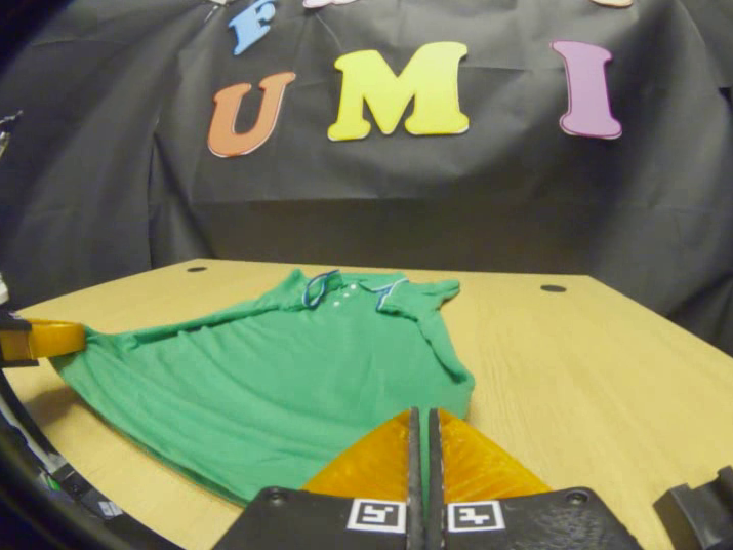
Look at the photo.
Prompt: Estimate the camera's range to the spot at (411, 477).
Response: Maybe 8.3 cm.

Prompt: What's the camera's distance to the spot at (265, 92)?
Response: 83.4 cm from the camera.

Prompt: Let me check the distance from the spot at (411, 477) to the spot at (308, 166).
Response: About 81.5 cm.

